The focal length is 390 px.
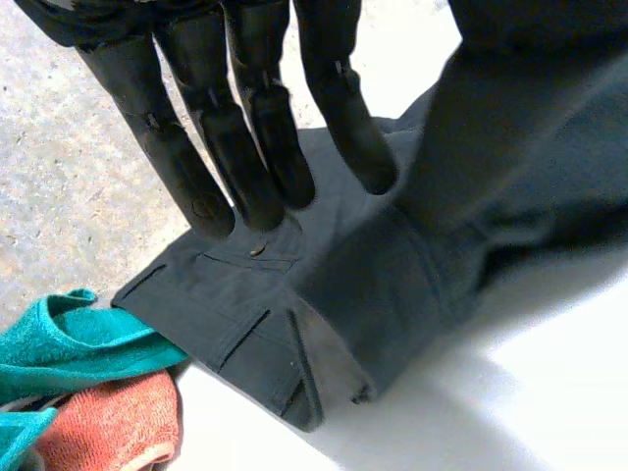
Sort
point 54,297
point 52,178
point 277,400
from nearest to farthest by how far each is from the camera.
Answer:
point 277,400, point 54,297, point 52,178

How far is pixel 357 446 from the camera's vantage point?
8.15 inches

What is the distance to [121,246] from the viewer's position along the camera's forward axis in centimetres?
62.0

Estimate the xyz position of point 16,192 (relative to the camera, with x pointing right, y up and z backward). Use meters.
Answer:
(-0.423, 0.065, -0.541)

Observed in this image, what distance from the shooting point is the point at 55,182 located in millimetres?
564

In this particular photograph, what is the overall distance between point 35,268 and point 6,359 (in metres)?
0.354

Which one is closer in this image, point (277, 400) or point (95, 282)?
point (277, 400)

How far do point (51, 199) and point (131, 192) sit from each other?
11.0cm

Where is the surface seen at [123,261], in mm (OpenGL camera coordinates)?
(-312, -37, -624)

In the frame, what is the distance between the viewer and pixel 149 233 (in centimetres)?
63.9

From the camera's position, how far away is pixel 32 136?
541 millimetres

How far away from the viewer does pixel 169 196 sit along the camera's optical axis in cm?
65.0

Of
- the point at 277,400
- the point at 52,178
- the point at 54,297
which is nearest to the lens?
the point at 277,400

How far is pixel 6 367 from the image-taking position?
228 mm

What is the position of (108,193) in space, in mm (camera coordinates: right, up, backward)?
(-324, 71, -601)

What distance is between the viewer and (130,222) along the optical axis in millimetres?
623

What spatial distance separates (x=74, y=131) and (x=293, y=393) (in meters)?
0.544

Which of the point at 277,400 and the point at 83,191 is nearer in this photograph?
the point at 277,400

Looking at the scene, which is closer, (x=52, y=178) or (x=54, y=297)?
(x=54, y=297)

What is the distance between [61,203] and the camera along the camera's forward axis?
0.571 m

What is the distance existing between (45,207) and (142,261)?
158 millimetres

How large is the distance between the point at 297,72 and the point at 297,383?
697 millimetres

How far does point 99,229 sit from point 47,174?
0.104 meters
